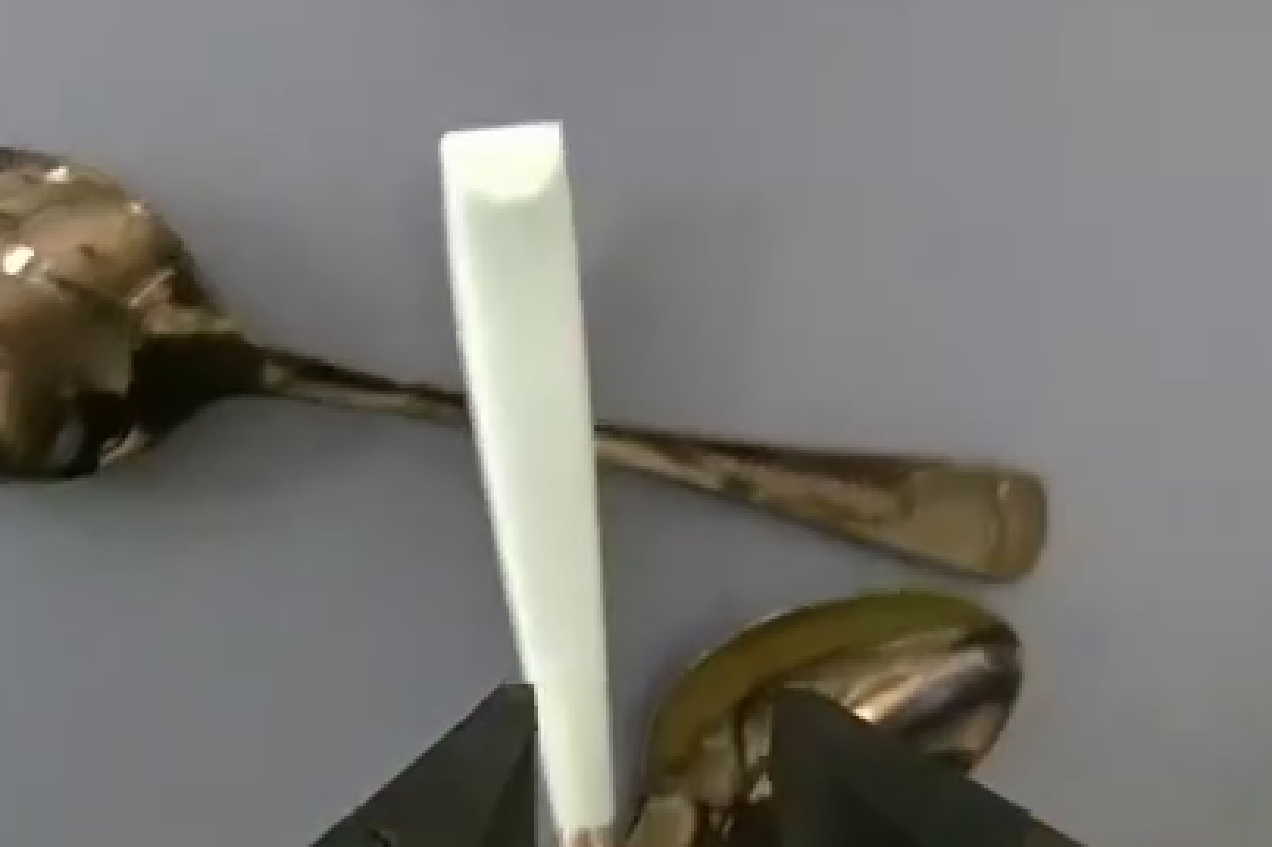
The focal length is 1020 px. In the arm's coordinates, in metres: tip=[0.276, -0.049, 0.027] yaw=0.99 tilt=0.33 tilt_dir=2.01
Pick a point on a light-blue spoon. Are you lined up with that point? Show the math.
Light-blue spoon: at (532, 479)
Where the gripper would land: (619, 692)
Error right in the image ≈ -0.012 m
Error up in the image ≈ 0.027 m
Image right, in the arm's axes = (cos(yaw), sin(yaw)) = (cos(0.99), sin(0.99)) = (0.549, 0.836)
Image up, in the arm's axes = (-sin(yaw), cos(yaw)) = (-0.836, 0.549)
Move = error right × image right + error up × image up = -0.012 × (0.549, 0.836) + 0.027 × (-0.836, 0.549) = (-0.029, 0.005) m
New position = tip + move = (0.276, -0.049) + (-0.029, 0.005) = (0.247, -0.044) m
Length of the move = √((-0.029)² + 0.005²) = 0.029 m
Lined up (within 0.02 m)? 0.029 ≥ 0.02, so no
